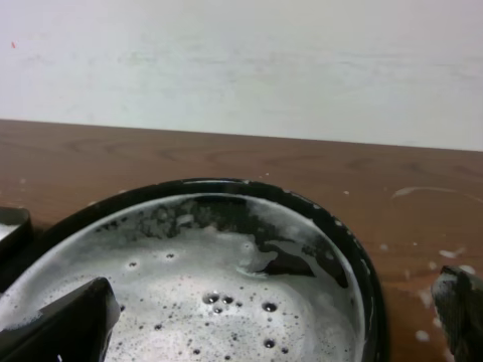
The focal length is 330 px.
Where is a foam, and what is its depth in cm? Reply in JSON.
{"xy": [211, 310], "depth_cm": 28.5}
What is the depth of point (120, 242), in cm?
36.5
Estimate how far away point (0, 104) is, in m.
0.73
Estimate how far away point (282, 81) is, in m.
0.57
